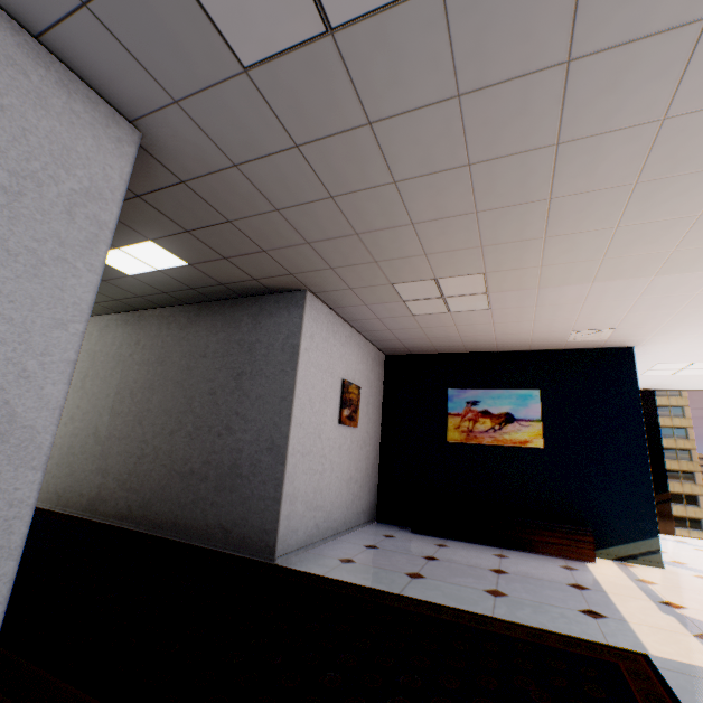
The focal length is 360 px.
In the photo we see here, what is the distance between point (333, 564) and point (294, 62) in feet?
13.6

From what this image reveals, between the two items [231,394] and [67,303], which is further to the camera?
[231,394]

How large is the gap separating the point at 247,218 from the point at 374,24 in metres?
1.81

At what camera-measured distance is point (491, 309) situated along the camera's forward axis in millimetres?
4522

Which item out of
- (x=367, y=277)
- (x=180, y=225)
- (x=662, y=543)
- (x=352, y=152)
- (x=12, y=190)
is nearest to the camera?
(x=12, y=190)

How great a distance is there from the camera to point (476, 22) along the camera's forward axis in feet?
5.18

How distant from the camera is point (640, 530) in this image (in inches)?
190

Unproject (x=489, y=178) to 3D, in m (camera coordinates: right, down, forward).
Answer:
(0.94, -1.17, 2.44)

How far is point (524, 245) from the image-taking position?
124 inches

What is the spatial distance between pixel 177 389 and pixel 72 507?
2290 mm

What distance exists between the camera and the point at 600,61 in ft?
5.53

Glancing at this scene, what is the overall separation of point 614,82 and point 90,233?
2835 mm

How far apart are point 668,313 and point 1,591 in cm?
614

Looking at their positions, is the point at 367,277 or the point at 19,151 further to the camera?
the point at 367,277

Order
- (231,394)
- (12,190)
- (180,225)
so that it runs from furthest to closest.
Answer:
(231,394) → (180,225) → (12,190)

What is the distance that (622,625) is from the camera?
281cm

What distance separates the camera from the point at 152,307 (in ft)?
17.7

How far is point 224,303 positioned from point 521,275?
3.67 m

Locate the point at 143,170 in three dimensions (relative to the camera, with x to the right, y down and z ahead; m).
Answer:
(-1.52, -1.32, 2.62)

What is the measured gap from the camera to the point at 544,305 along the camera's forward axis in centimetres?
428

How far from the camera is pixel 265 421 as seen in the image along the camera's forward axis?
13.4 ft

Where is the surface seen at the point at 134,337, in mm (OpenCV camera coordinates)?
(-3299, -211, 5453)

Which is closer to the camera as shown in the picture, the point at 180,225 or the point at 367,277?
the point at 180,225
